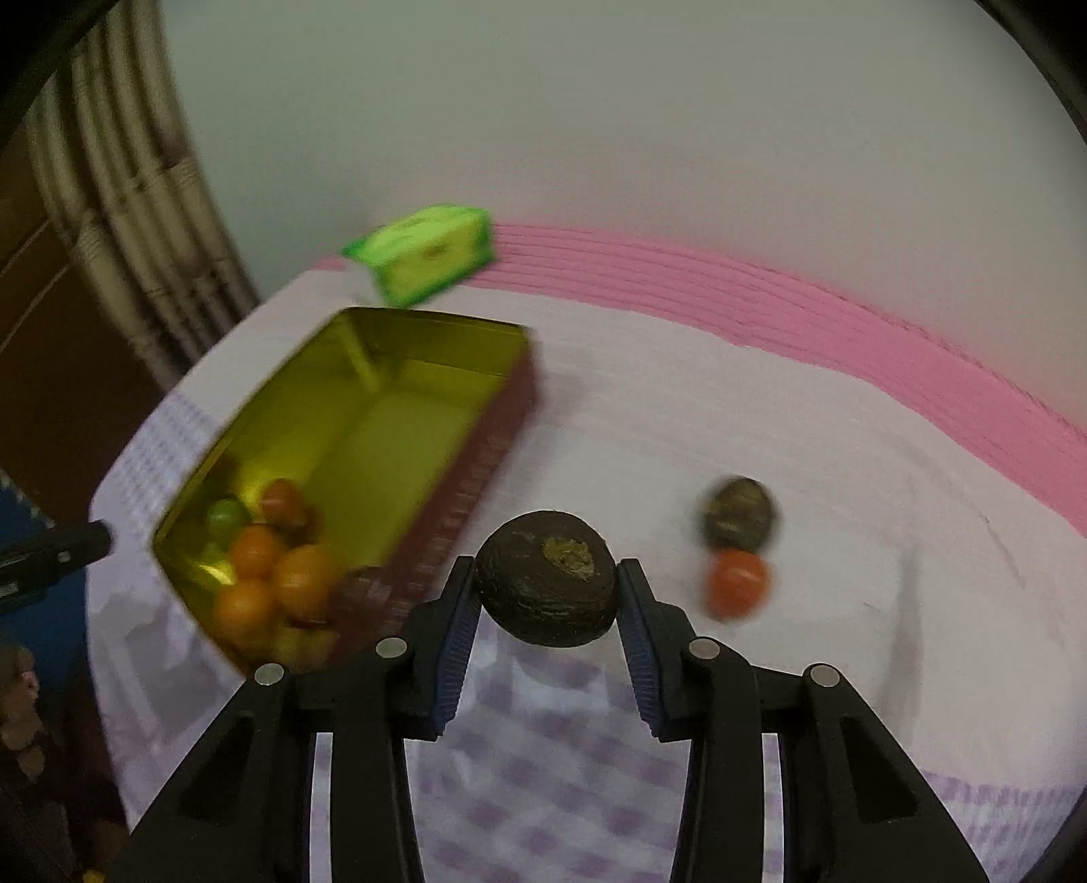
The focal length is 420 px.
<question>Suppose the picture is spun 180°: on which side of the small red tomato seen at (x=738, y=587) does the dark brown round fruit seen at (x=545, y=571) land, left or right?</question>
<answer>Right</answer>
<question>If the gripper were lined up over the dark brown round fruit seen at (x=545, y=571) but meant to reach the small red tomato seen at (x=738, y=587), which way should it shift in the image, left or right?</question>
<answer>Right</answer>
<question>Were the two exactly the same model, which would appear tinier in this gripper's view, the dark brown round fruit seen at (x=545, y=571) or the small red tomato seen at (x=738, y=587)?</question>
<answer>The small red tomato</answer>
